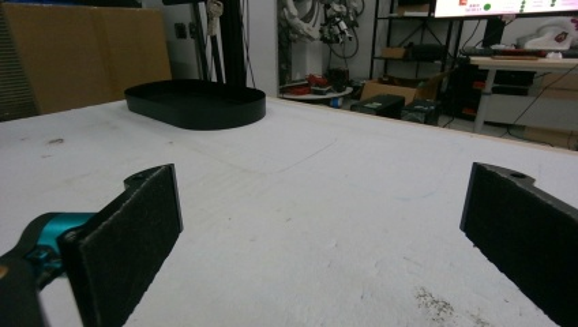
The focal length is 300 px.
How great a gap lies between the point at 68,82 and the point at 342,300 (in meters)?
2.038

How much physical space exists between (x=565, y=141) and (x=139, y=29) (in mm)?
2474

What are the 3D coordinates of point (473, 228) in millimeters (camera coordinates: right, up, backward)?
(56, -20, -89)

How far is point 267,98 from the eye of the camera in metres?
0.560

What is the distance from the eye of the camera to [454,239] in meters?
0.201

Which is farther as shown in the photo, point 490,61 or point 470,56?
point 470,56

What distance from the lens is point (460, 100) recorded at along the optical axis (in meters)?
2.454

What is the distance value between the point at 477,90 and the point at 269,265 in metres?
2.729

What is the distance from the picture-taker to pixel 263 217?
0.227 metres

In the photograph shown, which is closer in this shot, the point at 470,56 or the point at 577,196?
the point at 577,196

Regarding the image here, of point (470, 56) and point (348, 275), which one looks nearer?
point (348, 275)

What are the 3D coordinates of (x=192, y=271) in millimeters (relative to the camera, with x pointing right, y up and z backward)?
(-58, -66, -178)

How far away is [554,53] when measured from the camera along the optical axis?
3.736 ft

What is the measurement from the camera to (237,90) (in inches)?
21.39

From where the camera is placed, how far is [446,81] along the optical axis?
2575mm

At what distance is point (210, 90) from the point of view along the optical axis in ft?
1.961

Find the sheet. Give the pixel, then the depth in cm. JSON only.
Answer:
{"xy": [307, 205], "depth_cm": 24.1}
